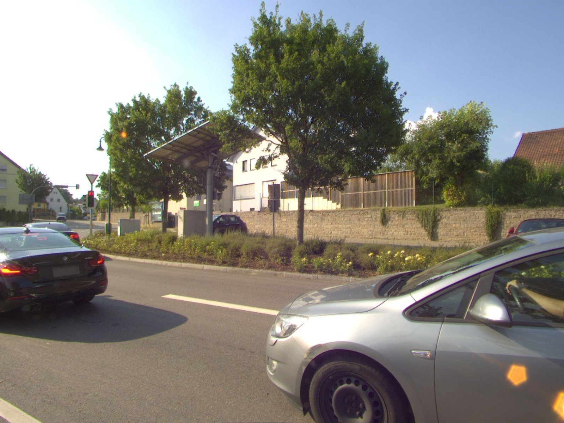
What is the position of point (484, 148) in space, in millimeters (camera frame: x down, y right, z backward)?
(-3633, 12112, -21547)

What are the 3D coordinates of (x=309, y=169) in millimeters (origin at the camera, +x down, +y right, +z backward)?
(-1232, 826, -10761)

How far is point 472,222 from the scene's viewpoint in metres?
20.1

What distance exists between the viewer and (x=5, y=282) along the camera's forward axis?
452cm

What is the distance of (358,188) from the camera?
28086 mm

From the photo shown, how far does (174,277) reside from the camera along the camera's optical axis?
9101 millimetres

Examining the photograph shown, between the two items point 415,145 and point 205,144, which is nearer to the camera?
point 205,144

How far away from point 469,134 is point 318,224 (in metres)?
11.9

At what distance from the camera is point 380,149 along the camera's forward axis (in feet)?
31.5

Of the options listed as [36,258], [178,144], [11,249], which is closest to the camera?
[36,258]

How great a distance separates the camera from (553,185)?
1936 centimetres

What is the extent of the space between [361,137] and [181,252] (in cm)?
702

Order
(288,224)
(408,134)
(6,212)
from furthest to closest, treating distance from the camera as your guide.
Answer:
(6,212) → (288,224) → (408,134)

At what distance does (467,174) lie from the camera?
22515 millimetres

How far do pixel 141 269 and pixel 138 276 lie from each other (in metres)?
1.33

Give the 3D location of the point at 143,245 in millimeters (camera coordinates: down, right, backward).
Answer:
(1536, -6433, -15667)

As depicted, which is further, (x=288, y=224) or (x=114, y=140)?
(x=288, y=224)

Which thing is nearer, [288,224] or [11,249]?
[11,249]

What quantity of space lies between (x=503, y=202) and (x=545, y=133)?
23.6 m

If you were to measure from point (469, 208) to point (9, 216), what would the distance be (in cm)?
5646

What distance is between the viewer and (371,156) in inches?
384

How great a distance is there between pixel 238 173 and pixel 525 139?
31.9 meters

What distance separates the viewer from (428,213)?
2184 centimetres
